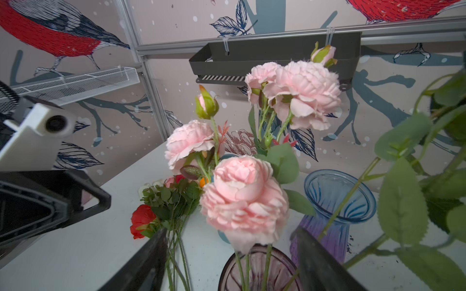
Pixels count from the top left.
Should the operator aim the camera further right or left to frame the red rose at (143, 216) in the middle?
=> left
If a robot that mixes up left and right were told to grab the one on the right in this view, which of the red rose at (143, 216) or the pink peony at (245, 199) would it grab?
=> the red rose
